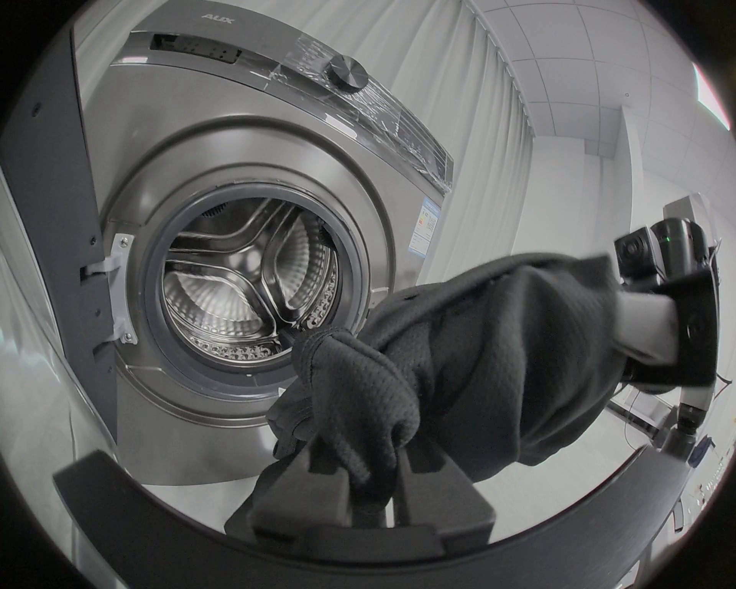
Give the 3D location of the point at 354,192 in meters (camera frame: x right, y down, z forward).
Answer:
(-0.021, -0.153, 0.280)

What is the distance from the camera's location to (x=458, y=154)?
965 millimetres

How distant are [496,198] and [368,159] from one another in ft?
5.544

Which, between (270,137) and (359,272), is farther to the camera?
(359,272)

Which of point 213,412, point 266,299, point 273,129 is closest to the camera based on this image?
point 273,129

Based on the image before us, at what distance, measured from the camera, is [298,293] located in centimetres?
61.6

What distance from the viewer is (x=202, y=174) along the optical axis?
15.7 centimetres

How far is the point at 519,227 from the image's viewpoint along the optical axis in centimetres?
195.9

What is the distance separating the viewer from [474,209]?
4.082ft

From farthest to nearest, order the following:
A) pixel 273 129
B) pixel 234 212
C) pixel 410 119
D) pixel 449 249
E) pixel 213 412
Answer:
1. pixel 449 249
2. pixel 234 212
3. pixel 410 119
4. pixel 213 412
5. pixel 273 129

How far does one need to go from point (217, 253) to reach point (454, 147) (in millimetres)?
1241

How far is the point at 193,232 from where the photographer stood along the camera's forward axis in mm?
373

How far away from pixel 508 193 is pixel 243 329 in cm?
224.1

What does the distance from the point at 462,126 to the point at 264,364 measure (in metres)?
1.488

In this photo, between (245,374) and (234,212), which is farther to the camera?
(234,212)

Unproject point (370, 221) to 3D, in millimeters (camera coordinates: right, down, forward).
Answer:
(5, -120, 318)

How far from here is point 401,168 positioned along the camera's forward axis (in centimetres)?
30.1

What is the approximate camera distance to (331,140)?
22.1cm

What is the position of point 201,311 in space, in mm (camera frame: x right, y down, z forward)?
(-427, 45, 416)

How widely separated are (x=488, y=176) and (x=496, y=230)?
53.3 cm

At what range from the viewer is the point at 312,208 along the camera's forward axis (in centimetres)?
24.7

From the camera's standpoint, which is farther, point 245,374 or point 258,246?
point 258,246

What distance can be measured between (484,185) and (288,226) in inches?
56.27
